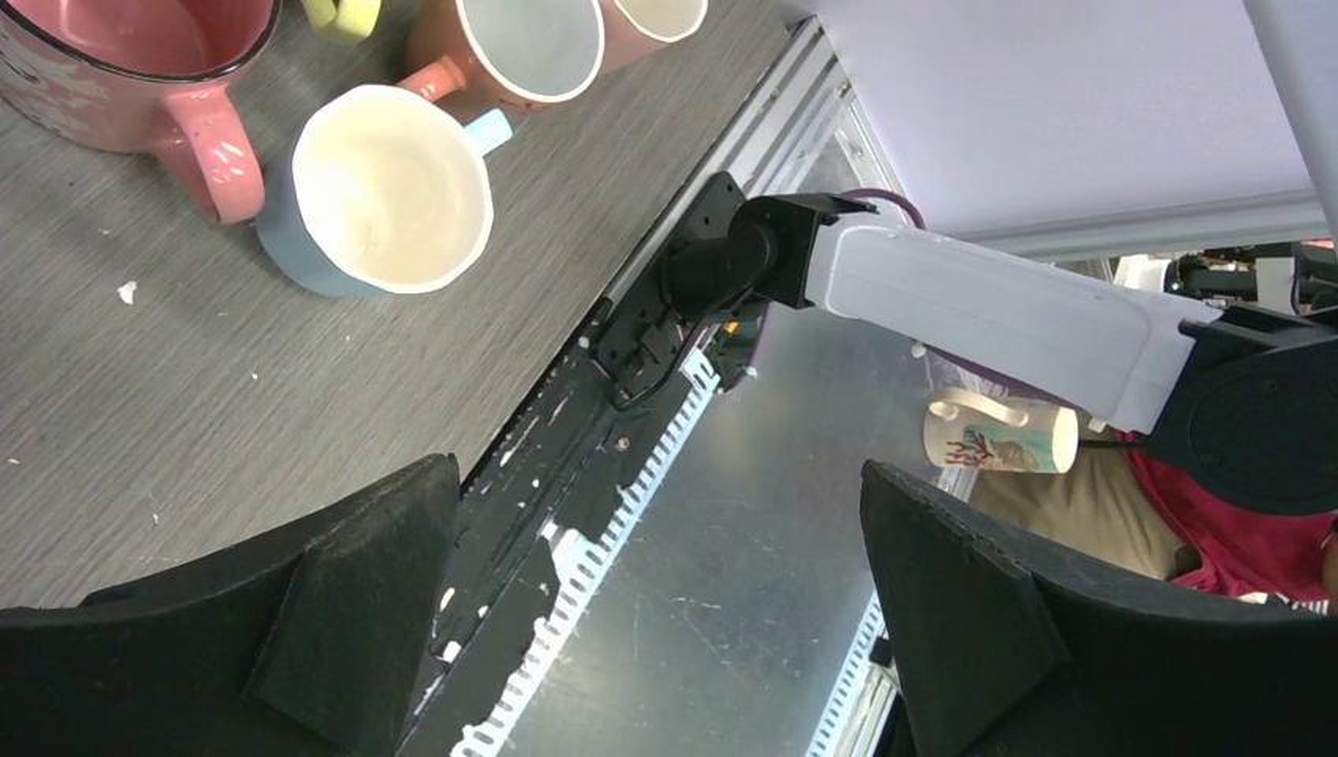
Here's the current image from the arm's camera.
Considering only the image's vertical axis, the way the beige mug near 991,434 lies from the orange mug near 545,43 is down.
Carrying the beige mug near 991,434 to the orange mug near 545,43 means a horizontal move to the left in the frame.
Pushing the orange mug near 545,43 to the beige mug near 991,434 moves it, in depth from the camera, farther
